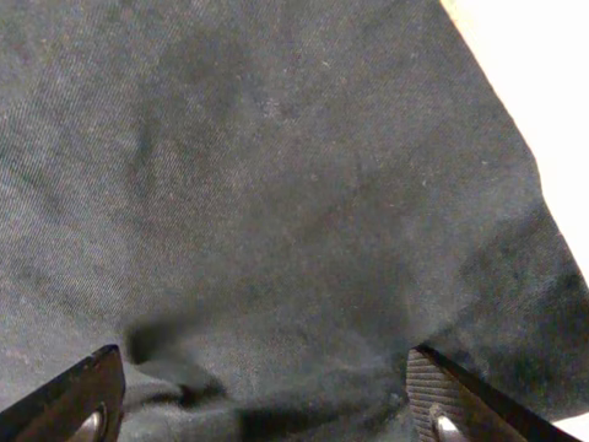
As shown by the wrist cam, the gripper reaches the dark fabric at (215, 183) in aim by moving up.
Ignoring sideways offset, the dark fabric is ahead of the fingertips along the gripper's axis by 1.0 centimeters.
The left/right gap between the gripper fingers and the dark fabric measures 1.3 centimeters left.
